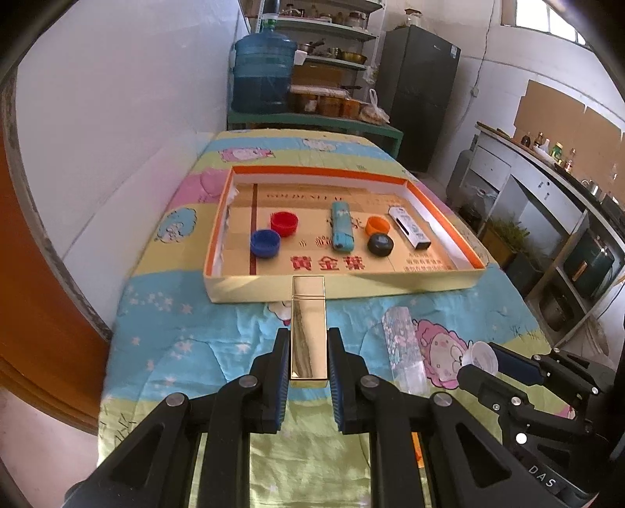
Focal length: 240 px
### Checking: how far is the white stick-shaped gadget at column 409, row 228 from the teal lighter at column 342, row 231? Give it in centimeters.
10.1

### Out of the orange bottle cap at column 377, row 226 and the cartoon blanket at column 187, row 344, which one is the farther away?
orange bottle cap

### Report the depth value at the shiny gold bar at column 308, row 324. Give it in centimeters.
12.0

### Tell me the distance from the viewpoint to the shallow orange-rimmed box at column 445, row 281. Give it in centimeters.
22.6

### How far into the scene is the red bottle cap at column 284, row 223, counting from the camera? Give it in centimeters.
26.8

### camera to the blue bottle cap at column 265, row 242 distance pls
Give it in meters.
0.239

